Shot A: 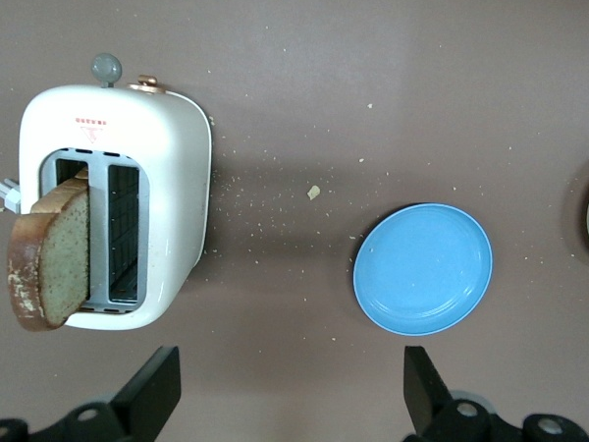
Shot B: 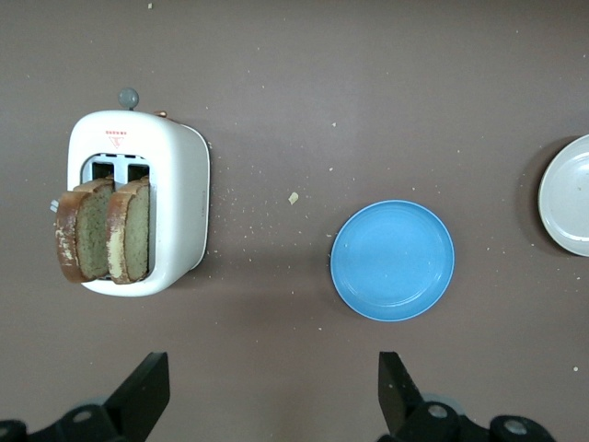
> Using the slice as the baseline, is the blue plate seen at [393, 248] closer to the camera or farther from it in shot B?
farther
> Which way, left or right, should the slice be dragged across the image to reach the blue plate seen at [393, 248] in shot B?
right
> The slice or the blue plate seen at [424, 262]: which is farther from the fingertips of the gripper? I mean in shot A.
blue plate
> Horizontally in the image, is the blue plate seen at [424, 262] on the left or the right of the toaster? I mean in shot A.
right
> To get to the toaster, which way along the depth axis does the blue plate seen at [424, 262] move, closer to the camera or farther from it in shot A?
closer
